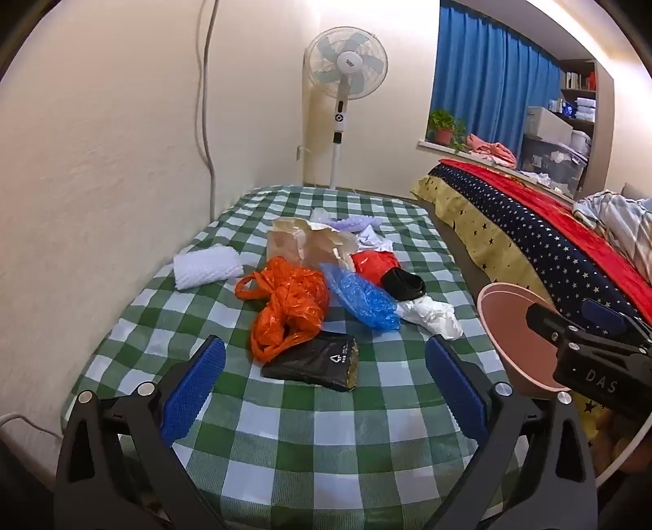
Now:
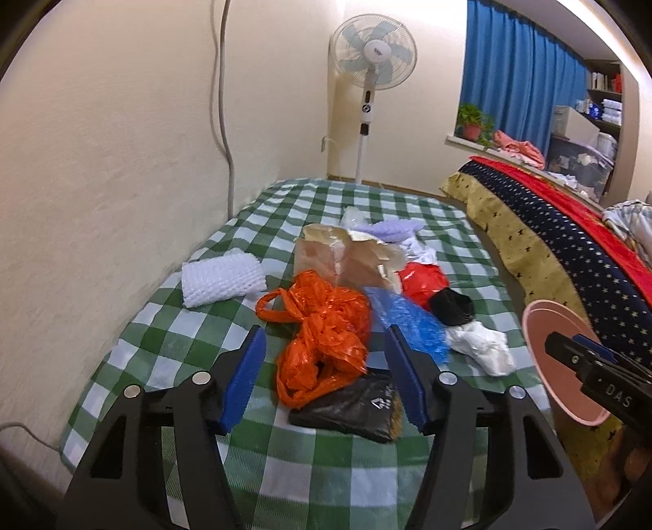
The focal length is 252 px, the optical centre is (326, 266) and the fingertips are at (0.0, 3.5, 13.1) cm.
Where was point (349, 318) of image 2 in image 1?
[308, 288]
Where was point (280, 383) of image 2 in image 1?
[254, 341]
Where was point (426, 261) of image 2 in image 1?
[381, 249]
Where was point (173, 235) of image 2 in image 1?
[164, 233]
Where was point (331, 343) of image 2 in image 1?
[292, 305]
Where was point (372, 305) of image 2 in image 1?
[325, 277]
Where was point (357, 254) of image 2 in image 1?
[316, 241]
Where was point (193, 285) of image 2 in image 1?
[183, 270]
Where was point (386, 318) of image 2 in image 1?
[336, 286]
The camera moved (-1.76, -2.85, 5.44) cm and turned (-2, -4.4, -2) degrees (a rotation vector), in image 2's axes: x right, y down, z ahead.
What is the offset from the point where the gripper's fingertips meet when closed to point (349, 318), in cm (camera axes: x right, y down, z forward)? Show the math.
Same point in image 1: (308, 288)
Lens distortion: small
Without the rotation = (308, 288) rotated by (2, 4.4, 2) degrees = (327, 279)
Shift in y = 279 − 318 = -39 px
Pixels from centre = 279 − 266 = 13 px
Depth = (focal length × move down − pixels from centre × move ahead) ÷ shift = (252 × (-2.85) − 13 × 5.44) ÷ (-39) = (-718.2 − 70.72) ÷ (-39) = -788.92 ÷ (-39) = 20.2 cm
Right of the camera = (x − centre x) × depth ÷ focal length = (349 − 326) × 20.2 ÷ 252 = 1.8 cm
Down from the camera = (y − centre y) × depth ÷ focal length = (318 − 266) × 20.2 ÷ 252 = 4.2 cm
Offset = (right, down, depth) − fingertips = (1.8, 4.2, 20.2) − (0.0, 3.5, 13.1) = (1.8, 0.7, 7.1) cm
Between the fingers? no
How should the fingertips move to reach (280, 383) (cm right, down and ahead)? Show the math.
Same point in image 1: (254, 341)
Lens distortion: too large to triangulate
Estimated depth ≈ 17.2 cm
Right of the camera ≈ -3.4 cm
Down from the camera ≈ 8.8 cm
Offset = (right, down, depth) − fingertips = (-3.4, 8.8, 17.2) − (0.0, 3.5, 13.1) = (-3.4, 5.3, 4.1) cm
Between the fingers? no
